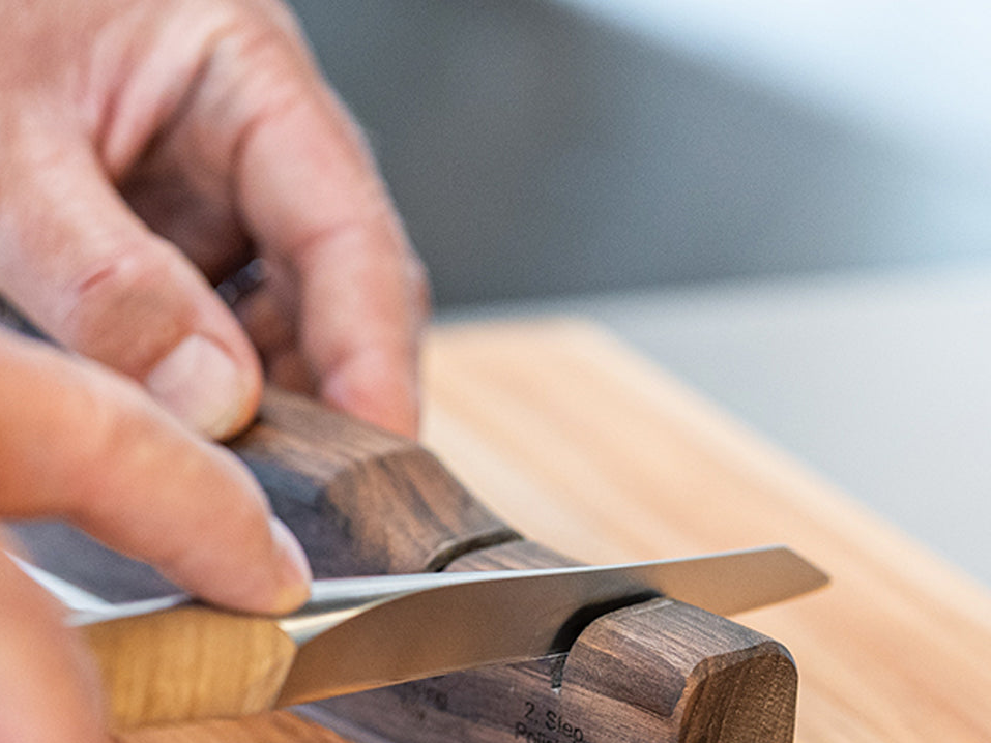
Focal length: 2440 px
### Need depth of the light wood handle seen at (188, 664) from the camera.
About 38.8 centimeters.

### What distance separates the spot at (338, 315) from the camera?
About 59.8 centimeters.

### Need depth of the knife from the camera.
About 41.5 centimeters.

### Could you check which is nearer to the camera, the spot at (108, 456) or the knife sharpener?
The spot at (108, 456).

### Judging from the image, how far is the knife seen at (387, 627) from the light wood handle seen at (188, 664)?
About 4.2 centimeters.

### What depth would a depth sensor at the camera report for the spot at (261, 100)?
About 59.8 centimeters.

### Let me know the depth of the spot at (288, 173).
About 60.3 centimeters.

